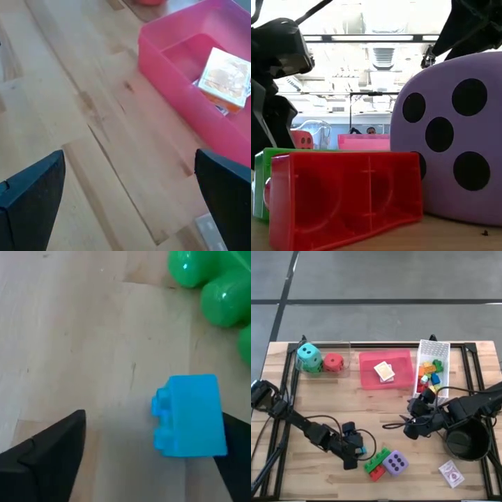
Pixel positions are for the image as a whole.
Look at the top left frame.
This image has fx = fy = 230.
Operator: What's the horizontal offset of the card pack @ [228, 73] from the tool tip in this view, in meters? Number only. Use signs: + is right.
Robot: +0.151
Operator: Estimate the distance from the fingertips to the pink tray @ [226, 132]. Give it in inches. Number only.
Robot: 7.7
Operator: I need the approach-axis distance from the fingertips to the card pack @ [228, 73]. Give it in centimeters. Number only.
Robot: 23.1
